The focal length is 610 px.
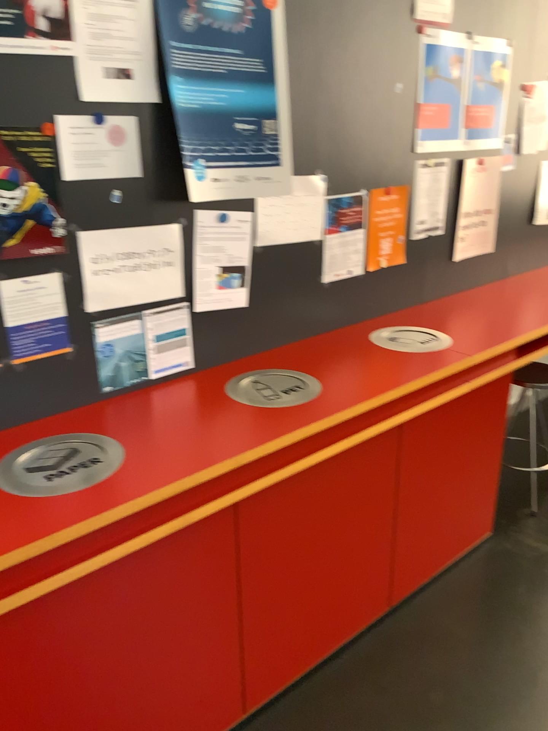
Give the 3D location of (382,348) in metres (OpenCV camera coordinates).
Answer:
(0.37, -0.03, 2.06)

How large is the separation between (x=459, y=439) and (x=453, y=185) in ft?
3.46

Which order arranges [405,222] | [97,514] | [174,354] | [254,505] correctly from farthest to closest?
[405,222], [174,354], [254,505], [97,514]

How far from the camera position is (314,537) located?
1705mm

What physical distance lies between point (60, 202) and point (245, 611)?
1.14 m

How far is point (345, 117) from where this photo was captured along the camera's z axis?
2.01m

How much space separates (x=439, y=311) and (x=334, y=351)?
62 cm

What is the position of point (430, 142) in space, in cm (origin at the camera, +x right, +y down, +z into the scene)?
(61, -83, 234)

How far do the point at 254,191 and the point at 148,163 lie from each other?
358 millimetres

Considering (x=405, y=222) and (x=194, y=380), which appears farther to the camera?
(x=405, y=222)

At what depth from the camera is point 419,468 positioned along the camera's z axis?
6.49 ft

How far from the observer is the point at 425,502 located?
207cm

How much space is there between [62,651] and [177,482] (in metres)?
0.41

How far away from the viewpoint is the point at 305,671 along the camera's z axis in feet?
6.10

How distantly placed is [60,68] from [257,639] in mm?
1532

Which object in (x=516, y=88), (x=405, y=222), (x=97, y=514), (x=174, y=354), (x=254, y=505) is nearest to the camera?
(x=97, y=514)

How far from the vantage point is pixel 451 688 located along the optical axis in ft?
6.07

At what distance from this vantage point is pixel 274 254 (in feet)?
6.44

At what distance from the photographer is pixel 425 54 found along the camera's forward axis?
218 cm

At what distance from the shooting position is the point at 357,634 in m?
2.00

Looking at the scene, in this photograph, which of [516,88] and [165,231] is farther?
[516,88]

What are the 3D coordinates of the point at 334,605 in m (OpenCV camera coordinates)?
(0.19, 0.76, 1.87)

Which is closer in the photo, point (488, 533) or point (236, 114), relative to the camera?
point (236, 114)
